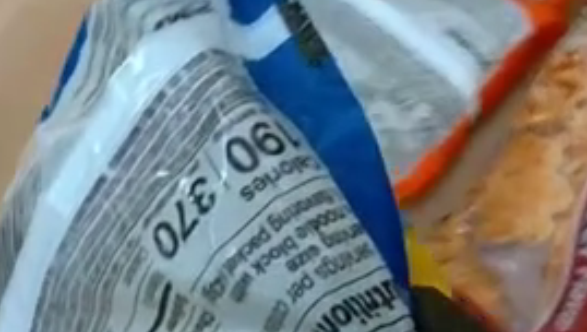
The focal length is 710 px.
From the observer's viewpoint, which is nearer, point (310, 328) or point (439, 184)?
point (310, 328)

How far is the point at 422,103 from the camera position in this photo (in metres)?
0.241

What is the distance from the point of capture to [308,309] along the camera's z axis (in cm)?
9.0

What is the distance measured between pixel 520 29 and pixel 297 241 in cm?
19.2

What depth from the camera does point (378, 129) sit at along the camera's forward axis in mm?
239

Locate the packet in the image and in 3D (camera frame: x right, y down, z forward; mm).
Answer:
[186, 271], at (-14, 14, 97)

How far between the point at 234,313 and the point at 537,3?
0.210m

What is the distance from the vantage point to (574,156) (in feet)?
0.755

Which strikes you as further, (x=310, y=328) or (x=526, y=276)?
(x=526, y=276)

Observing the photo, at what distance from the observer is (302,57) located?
10.5 cm

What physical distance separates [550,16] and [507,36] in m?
0.021

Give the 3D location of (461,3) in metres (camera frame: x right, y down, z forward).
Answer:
(0.061, -0.059, 0.254)

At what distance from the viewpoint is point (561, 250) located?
0.749 feet

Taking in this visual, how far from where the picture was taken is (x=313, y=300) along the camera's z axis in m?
0.090

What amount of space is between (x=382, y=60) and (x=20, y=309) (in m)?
0.164

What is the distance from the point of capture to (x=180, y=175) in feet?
0.329

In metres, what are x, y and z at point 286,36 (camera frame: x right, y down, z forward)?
(-0.001, -0.019, 0.107)
